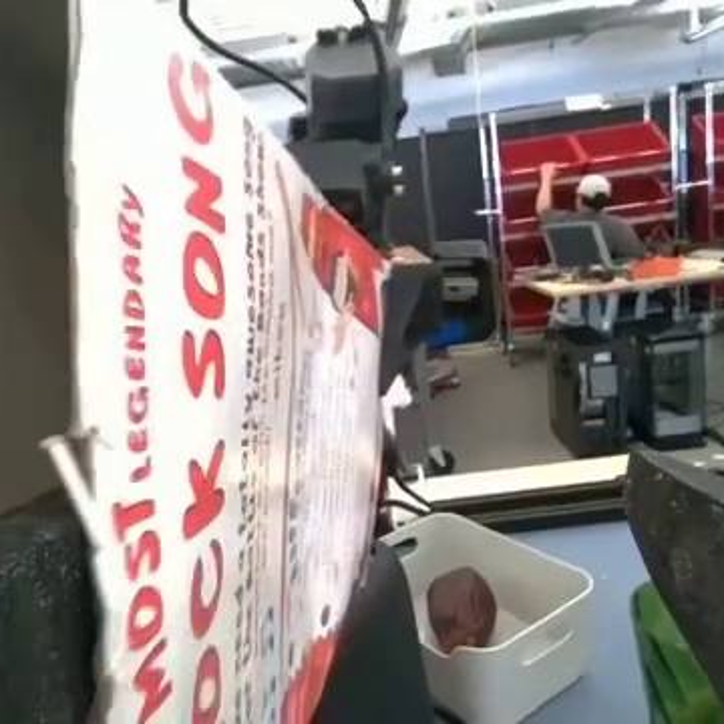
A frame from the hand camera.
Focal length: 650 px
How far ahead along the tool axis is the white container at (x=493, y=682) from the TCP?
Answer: approx. 25.7cm
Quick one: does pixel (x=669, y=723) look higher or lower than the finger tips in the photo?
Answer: lower
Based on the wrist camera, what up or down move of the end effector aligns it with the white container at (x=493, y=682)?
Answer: down: 32.3cm
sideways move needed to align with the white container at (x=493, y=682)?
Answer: right: 11.1cm
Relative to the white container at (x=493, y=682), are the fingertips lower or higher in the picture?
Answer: higher
